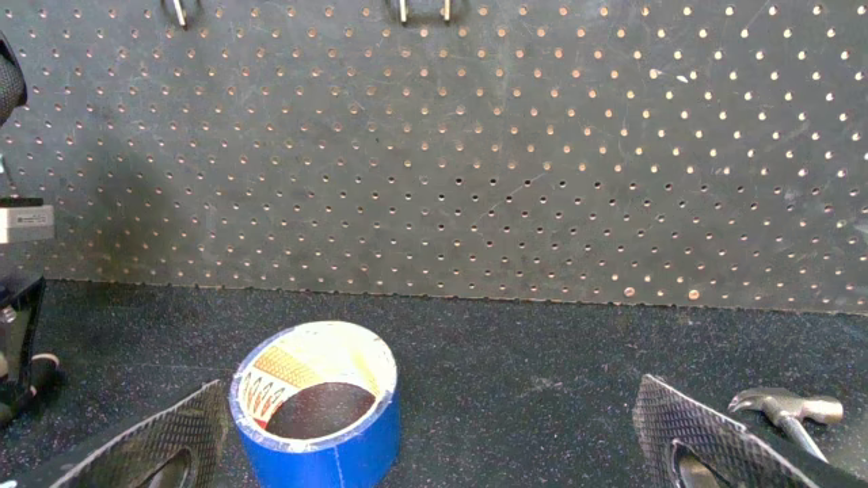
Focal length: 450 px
If a laser pointer held at the tape roll seen at column 323, row 354 put its dot on the hammer seen at column 784, row 407, in which direction across the image was it shining, right or left?
Options: left | right
right
From the camera's view, can you rule out the tape roll seen at column 323, row 354 being to the right of the hammer seen at column 784, row 407?
Options: no | yes
yes
Which side edge, right or left, would the pegboard seen at column 577, row 151 leave the frame through if it took the longest horizontal path out?
Options: right | left
left
